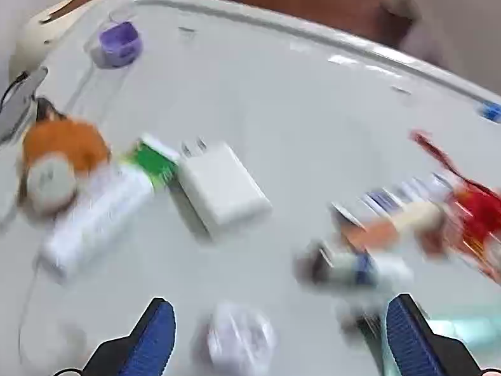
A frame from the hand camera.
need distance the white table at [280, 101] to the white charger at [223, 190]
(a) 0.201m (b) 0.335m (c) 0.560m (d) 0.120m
d

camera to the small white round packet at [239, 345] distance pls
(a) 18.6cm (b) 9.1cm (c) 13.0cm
a

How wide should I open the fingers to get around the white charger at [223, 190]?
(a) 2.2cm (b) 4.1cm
b

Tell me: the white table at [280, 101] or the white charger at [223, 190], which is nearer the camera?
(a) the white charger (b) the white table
a

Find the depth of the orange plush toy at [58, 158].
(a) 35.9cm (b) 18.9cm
b

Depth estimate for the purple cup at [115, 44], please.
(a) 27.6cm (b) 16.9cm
a

